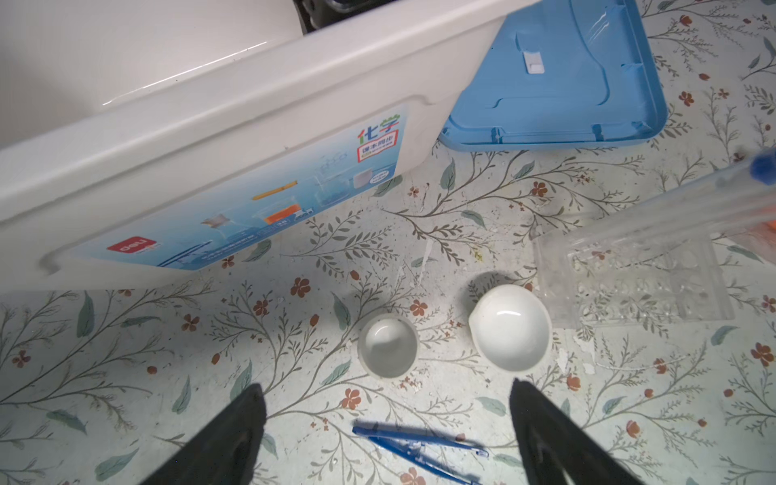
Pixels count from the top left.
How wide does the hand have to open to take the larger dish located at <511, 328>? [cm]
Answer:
About 6.5 centimeters across.
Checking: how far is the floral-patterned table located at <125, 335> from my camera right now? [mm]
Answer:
The depth is 224 millimeters.
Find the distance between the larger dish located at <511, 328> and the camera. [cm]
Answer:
23.2 centimeters, roughly.
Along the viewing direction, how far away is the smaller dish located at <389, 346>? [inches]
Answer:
Its depth is about 8.8 inches.
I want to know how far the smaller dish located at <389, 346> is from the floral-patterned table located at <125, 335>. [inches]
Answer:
The distance is about 8.6 inches.
